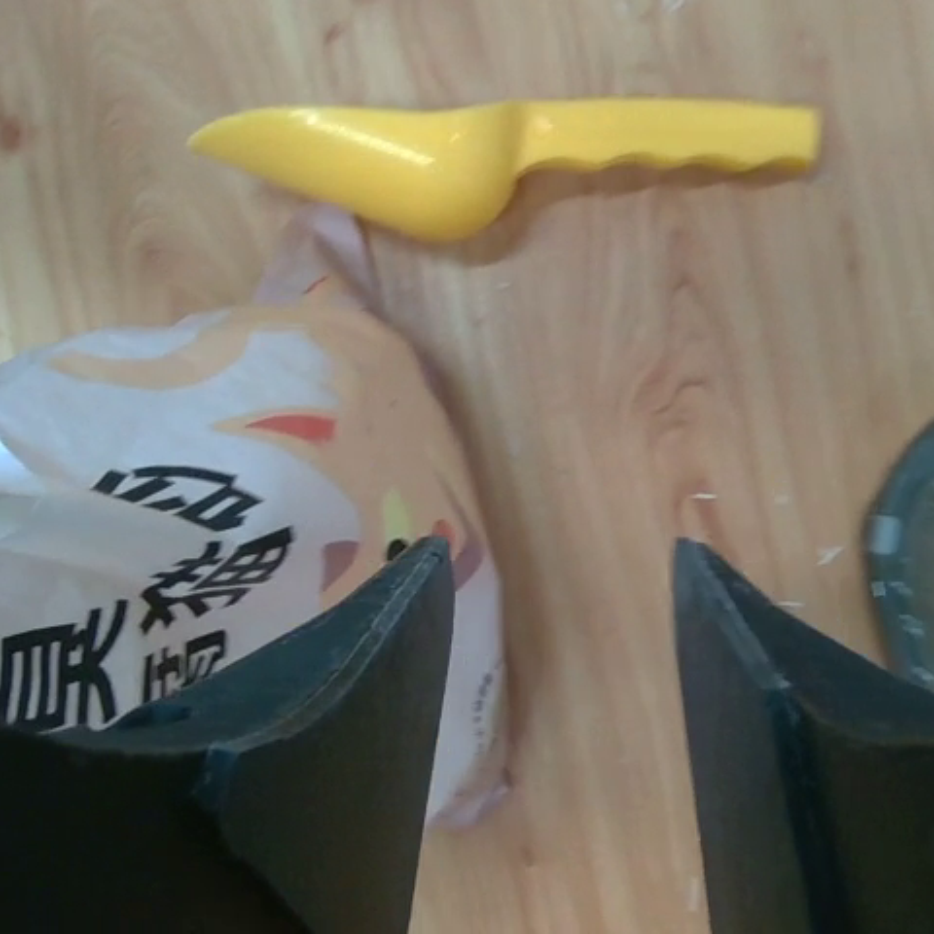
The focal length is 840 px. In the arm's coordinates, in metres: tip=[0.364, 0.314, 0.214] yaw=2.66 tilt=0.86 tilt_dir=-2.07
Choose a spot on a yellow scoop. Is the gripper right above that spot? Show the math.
Yellow scoop: at (415, 166)
Spot straight below the gripper: (550, 497)
Offset right in the picture ~ -0.045 m
Offset up in the picture ~ 0.119 m
Picture right, in the arm's axes = (cos(yaw), sin(yaw)) = (cos(2.66), sin(2.66)) = (-0.886, 0.463)
Picture up, in the arm's axes = (-sin(yaw), cos(yaw)) = (-0.463, -0.886)
Move = offset right * picture right + offset up * picture up = -0.045 * (-0.886, 0.463) + 0.119 * (-0.463, -0.886) = (-0.015, -0.126) m
Goal = tip + move = (0.364, 0.314) + (-0.015, -0.126) = (0.349, 0.188) m
Distance to move = sqrt((-0.015)**2 + (-0.126)**2) = 0.127 m
Lined up (within 0.02 m)? 0.127 >= 0.02, so no
